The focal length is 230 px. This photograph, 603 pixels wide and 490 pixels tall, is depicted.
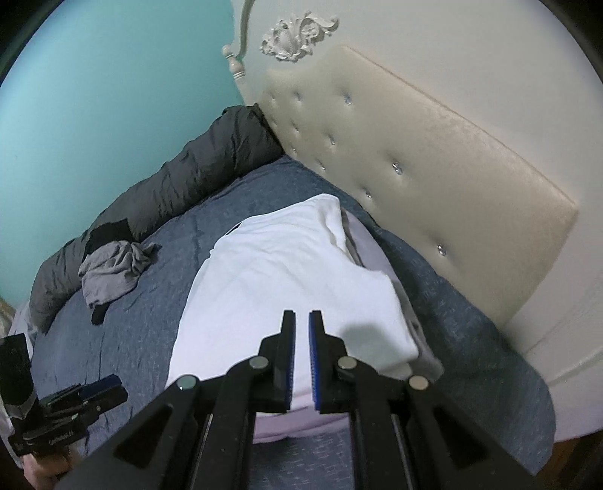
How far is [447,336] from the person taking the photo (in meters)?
0.26

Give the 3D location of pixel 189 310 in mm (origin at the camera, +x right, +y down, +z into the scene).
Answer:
(-142, 67, 266)

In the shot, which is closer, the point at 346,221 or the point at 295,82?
the point at 346,221

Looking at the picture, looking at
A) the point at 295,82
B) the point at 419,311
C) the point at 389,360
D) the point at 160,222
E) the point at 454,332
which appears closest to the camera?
the point at 389,360

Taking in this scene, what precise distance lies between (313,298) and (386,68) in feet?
0.94

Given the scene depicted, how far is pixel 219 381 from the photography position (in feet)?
0.23

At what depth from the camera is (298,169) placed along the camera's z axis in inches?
27.13

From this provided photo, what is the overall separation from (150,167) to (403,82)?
119.0 centimetres

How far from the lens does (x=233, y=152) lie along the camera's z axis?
727mm

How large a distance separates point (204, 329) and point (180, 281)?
16.07 inches

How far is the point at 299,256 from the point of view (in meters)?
0.25

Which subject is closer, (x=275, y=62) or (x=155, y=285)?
(x=275, y=62)

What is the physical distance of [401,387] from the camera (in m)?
0.07

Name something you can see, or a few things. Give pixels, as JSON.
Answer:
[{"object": "teal wall", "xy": [94, 94]}]

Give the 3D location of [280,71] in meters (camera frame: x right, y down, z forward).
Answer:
(-0.049, -0.459, 0.435)

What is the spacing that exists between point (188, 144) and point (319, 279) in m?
0.91

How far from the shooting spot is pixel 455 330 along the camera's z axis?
25.5 centimetres

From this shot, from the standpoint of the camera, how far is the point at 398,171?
305 millimetres
